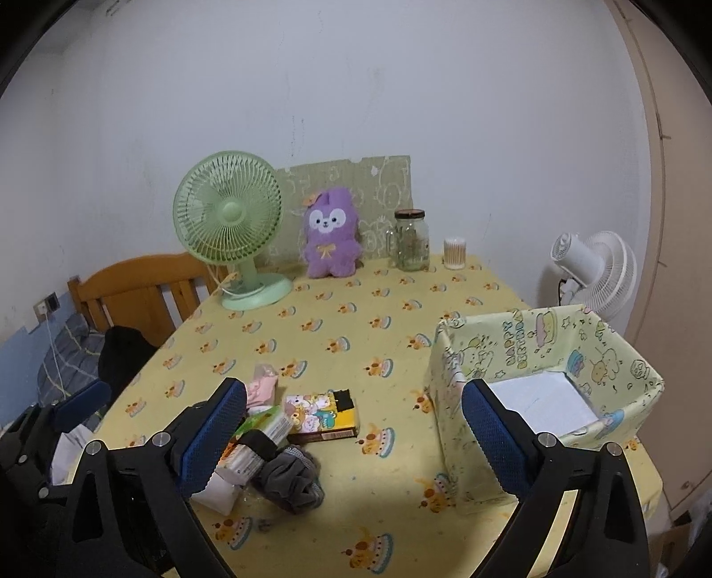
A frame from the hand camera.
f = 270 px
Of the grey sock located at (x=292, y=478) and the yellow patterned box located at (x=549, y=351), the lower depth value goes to the grey sock.
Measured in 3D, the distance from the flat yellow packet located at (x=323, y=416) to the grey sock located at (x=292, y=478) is 8.2cm.
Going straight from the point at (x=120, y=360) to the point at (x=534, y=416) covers 99.7cm.
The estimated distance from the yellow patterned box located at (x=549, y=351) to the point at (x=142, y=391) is 56.6cm.
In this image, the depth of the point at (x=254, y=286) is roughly 59.1cm.
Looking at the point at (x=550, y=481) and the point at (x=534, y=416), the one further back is the point at (x=534, y=416).
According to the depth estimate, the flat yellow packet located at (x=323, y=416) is 25.2cm from the camera.
